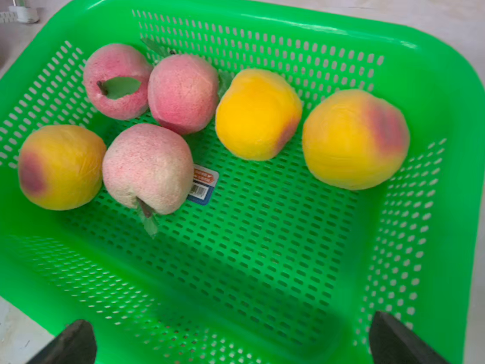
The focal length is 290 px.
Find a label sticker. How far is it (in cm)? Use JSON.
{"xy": [204, 181], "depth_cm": 29.6}
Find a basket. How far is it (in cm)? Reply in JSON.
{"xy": [230, 309], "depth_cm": 24.8}
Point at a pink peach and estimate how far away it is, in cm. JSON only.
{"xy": [115, 61], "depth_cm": 28.8}
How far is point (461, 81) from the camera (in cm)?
19.6
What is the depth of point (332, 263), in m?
0.248
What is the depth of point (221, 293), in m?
0.254
